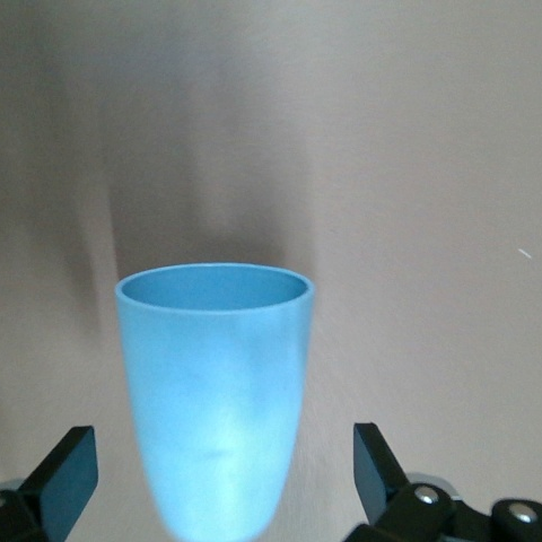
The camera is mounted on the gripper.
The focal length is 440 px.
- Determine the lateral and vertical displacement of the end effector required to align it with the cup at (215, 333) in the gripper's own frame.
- Left by 0.00 metres and up by 0.04 metres
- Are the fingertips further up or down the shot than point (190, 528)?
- Up
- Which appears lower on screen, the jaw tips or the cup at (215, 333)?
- The jaw tips
